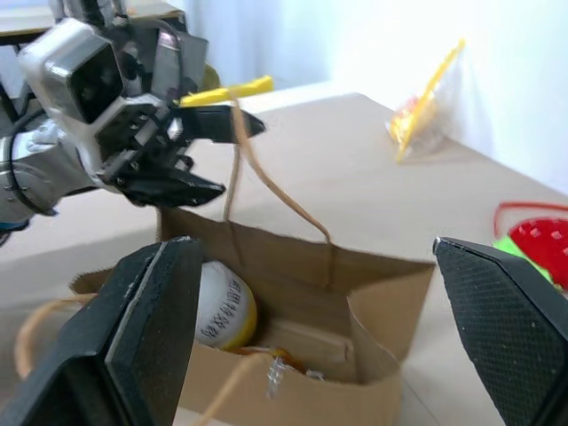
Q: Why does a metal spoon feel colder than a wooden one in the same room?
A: Metal conducts heat away from your hand faster than wood does.
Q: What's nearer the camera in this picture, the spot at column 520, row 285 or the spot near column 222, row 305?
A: The spot at column 520, row 285
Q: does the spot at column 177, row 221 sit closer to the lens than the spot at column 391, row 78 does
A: Yes
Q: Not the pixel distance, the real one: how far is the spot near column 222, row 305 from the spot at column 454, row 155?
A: Around 50.8 cm
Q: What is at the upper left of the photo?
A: It is a robot arm with a black gripper.
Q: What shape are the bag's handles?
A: Thin, curved loops.
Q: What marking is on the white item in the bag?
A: It has lines of small dark printed text on its white surface.
